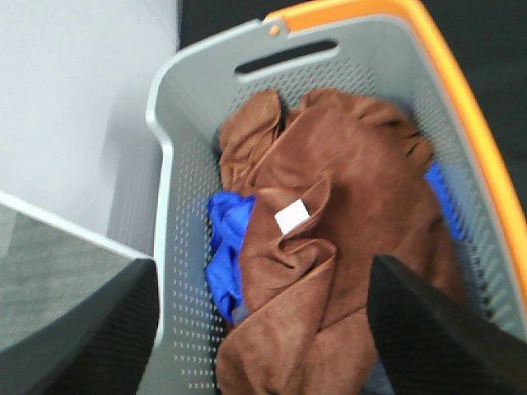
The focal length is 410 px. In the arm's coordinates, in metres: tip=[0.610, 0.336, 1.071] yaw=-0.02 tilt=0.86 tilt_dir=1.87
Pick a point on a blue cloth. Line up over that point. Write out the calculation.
Blue cloth: at (226, 248)
Where the gripper would land: (353, 339)
Gap right in the image ≈ -0.129 m
Gap up in the image ≈ 0.094 m
Image right, in the arm's axes = (cos(yaw), sin(yaw)) = (cos(-0.02), sin(-0.02)) = (1.000, -0.020)
Image up, in the arm's axes = (-sin(yaw), cos(yaw)) = (0.020, 1.000)
Move = gap right · image right + gap up · image up = -0.129 · (1.000, -0.020) + 0.094 · (0.020, 1.000) = (-0.127, 0.097) m
New position = tip + move = (0.610, 0.336) + (-0.127, 0.097) = (0.483, 0.433) m
Distance to move = √((-0.127)² + 0.097²) = 0.160 m
Lined up before moving (within 0.02 m)? 0.160 ≥ 0.02, so no
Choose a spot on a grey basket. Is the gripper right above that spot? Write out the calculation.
Grey basket: at (177, 248)
Where the gripper would land: (353, 339)
Gap right in the image ≈ -0.153 m
Gap up in the image ≈ 0.080 m
Image right, in the arm's axes = (cos(yaw), sin(yaw)) = (cos(-0.02), sin(-0.02)) = (1.000, -0.020)
Image up, in the arm's axes = (-sin(yaw), cos(yaw)) = (0.020, 1.000)
Move = gap right · image right + gap up · image up = -0.153 · (1.000, -0.020) + 0.080 · (0.020, 1.000) = (-0.151, 0.083) m
New position = tip + move = (0.610, 0.336) + (-0.151, 0.083) = (0.459, 0.419) m
Distance to move = √((-0.151)² + 0.083²) = 0.172 m
Lined up (within 0.02 m)? 0.172 ≥ 0.02, so no
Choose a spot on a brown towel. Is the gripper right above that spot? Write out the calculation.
Brown towel: at (346, 206)
Where the gripper would land: (353, 339)
Gap right in the image ≈ -0.002 m
Gap up in the image ≈ 0.126 m
Image right, in the arm's axes = (cos(yaw), sin(yaw)) = (cos(-0.02), sin(-0.02)) = (1.000, -0.020)
Image up, in the arm's axes = (-sin(yaw), cos(yaw)) = (0.020, 1.000)
Move = gap right · image right + gap up · image up = -0.002 · (1.000, -0.020) + 0.126 · (0.020, 1.000) = (0.001, 0.126) m
New position = tip + move = (0.610, 0.336) + (0.001, 0.126) = (0.611, 0.462) m
Distance to move = √(0.001² + 0.126²) = 0.126 m
Lined up (within 0.02 m)? 0.126 ≥ 0.02, so no
